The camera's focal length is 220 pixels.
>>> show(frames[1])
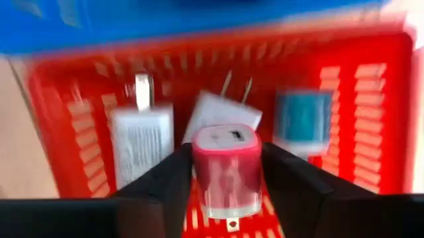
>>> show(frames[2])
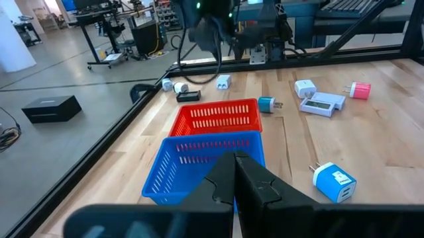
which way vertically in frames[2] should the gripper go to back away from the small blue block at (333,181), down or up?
Up
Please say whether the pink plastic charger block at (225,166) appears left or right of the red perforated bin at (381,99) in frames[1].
Left
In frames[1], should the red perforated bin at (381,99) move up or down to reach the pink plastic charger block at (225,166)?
Down
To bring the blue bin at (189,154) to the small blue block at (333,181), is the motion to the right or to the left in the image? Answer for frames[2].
Right
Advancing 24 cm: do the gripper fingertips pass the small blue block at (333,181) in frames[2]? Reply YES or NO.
YES
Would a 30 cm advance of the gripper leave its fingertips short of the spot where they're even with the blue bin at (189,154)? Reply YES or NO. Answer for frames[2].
NO
